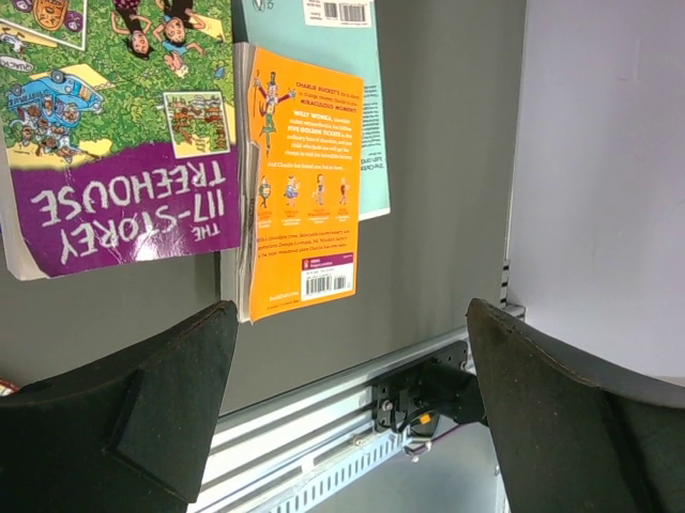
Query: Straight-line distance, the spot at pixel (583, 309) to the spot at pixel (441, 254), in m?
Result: 0.324 metres
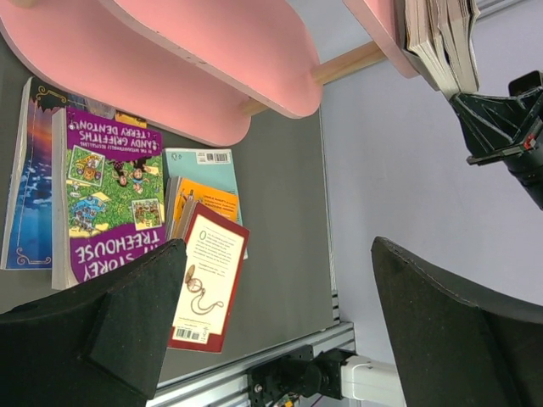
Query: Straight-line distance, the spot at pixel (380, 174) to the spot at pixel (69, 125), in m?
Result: 0.741 metres
